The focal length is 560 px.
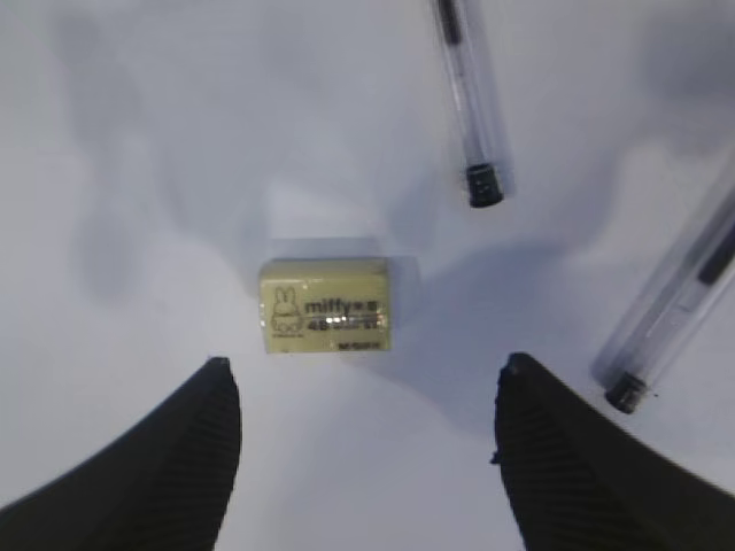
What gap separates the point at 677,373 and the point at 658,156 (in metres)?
0.061

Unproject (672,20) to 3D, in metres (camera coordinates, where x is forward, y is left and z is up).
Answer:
(0.126, -0.067, 0.052)

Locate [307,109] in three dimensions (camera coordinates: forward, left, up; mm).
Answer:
(137, 15, 35)

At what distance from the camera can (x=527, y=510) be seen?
10.2cm

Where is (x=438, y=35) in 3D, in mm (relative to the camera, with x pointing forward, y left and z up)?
(129, -16, 50)

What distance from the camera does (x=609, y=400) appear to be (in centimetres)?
15.3

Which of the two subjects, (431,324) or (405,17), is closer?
(405,17)

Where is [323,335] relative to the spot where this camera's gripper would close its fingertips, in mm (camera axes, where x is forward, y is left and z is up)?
(21, 11, 5)

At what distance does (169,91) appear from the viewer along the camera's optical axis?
0.137m

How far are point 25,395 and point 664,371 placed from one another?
18.4cm

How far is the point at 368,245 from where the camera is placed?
147mm

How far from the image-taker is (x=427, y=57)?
13.1cm

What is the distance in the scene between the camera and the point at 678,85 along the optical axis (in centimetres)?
13.0

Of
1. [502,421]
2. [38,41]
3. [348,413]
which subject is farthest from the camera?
[348,413]

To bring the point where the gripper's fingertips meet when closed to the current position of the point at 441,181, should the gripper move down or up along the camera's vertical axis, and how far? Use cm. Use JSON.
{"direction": "up", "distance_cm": 4.3}

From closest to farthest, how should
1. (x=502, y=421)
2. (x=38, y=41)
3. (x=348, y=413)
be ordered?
(x=502, y=421) → (x=38, y=41) → (x=348, y=413)

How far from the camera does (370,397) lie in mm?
163

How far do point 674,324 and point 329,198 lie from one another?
96 millimetres

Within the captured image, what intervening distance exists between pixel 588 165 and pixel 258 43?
8.4cm

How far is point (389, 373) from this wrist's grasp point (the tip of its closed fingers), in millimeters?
40

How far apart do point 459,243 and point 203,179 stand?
6.8 cm

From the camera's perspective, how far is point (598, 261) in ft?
0.475

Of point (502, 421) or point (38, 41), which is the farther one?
point (38, 41)

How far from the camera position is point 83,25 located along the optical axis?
0.438 feet

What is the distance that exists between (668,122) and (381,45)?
0.227ft

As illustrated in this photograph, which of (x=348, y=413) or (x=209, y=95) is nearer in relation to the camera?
(x=209, y=95)

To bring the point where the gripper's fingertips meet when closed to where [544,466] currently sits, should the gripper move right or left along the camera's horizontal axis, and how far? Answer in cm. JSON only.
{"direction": "right", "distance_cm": 3.0}
